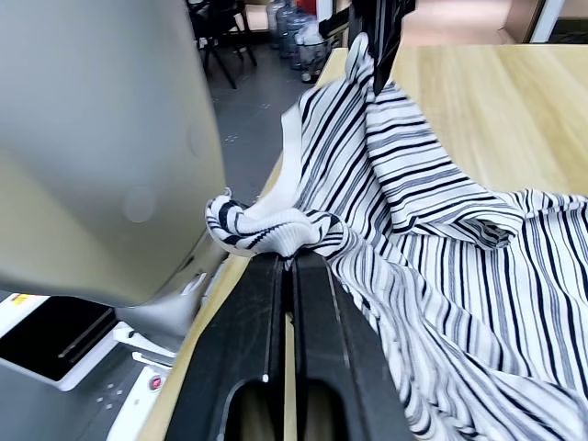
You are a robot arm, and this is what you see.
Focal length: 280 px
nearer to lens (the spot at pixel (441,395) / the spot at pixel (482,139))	The spot at pixel (441,395).
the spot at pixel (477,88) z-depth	433 millimeters.
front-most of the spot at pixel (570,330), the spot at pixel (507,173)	The spot at pixel (570,330).
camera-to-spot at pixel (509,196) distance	255 millimeters.
